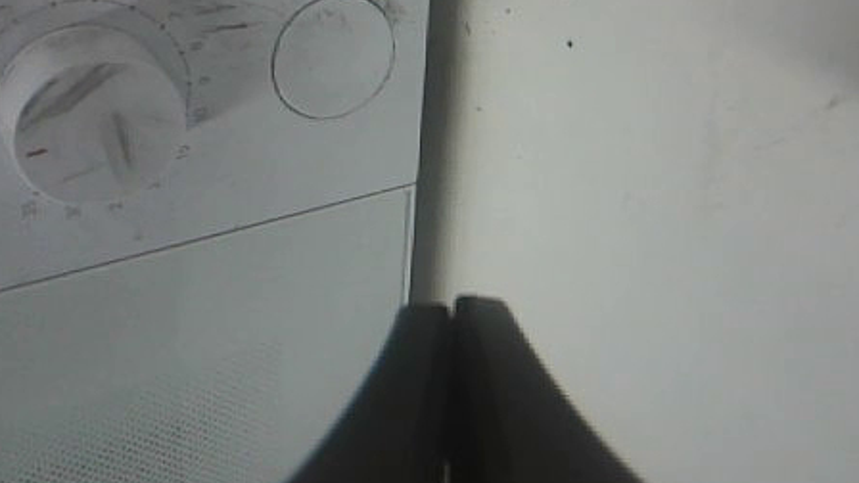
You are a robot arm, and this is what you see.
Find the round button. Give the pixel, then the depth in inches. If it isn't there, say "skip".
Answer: column 334, row 56, 9.9 inches
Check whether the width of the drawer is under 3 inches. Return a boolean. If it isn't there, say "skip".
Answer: skip
